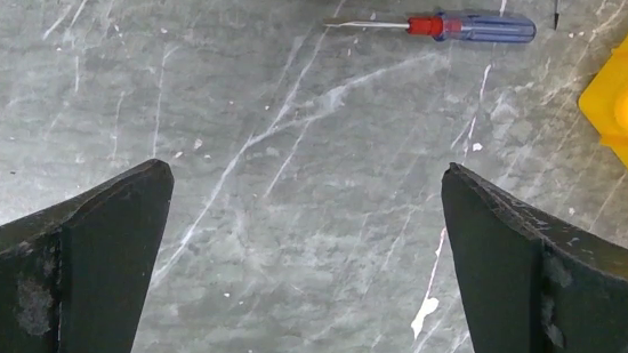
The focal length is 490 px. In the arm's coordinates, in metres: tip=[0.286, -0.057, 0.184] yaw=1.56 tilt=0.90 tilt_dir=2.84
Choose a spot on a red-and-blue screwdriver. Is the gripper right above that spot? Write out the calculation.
Red-and-blue screwdriver: at (488, 26)
Where the gripper would land: (222, 129)
Offset right in the picture ≈ 0.181 m
Offset up in the picture ≈ 0.071 m
Picture right, in the arm's axes = (cos(yaw), sin(yaw)) = (cos(1.56), sin(1.56)) = (0.011, 1.000)
Picture up, in the arm's axes = (-sin(yaw), cos(yaw)) = (-1.000, 0.011)
Move = offset right × picture right + offset up × picture up = 0.181 × (0.011, 1.000) + 0.071 × (-1.000, 0.011) = (-0.069, 0.182) m
New position = tip + move = (0.286, -0.057) + (-0.069, 0.182) = (0.217, 0.125) m
Length of the move = √((-0.069)² + 0.182²) = 0.195 m
Lined up (within 0.02 m)? 0.195 ≥ 0.02, so no
